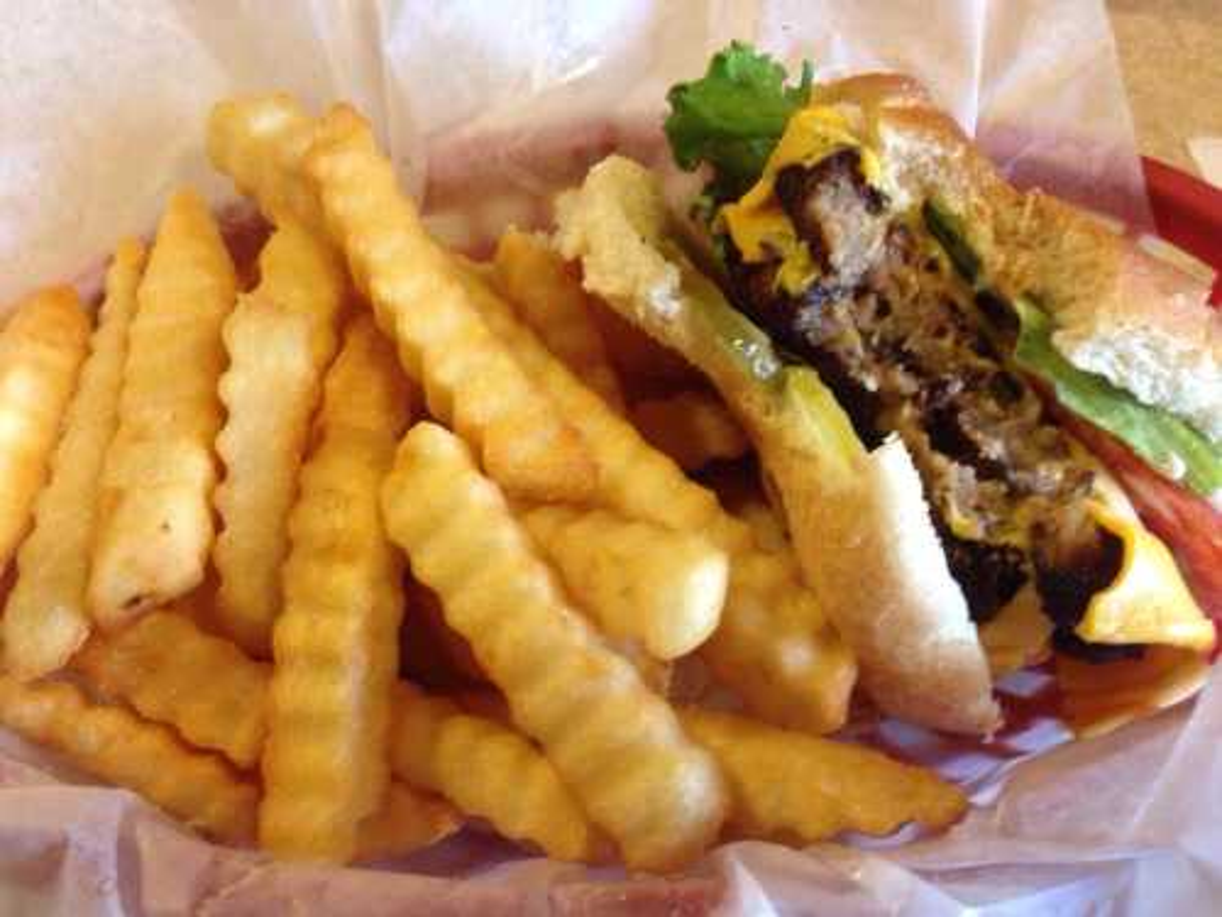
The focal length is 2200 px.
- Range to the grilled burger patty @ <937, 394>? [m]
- 0.335 m
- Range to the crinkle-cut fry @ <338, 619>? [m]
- 0.315 m
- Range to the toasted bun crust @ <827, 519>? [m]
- 0.330 m
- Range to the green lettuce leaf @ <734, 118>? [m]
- 0.361 m
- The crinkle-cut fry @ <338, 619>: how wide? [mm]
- 16 mm
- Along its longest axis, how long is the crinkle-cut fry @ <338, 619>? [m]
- 0.078 m
